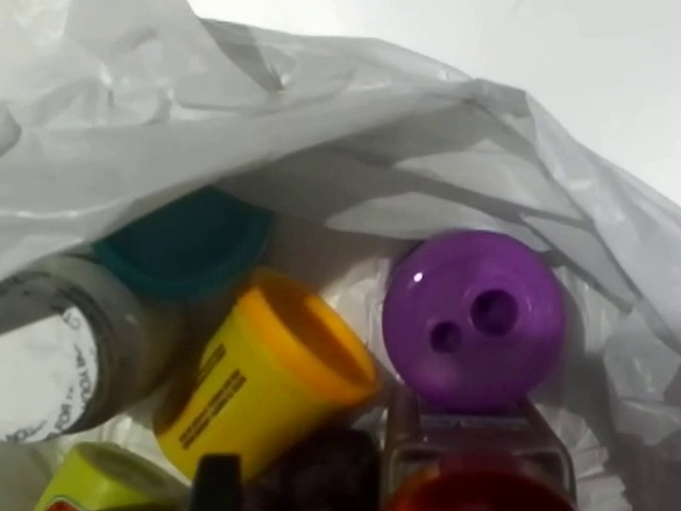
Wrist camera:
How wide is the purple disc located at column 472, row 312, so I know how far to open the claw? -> 45 millimeters.
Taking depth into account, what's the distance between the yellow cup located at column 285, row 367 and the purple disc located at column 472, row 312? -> 51 millimeters.
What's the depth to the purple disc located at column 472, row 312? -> 209 millimeters.
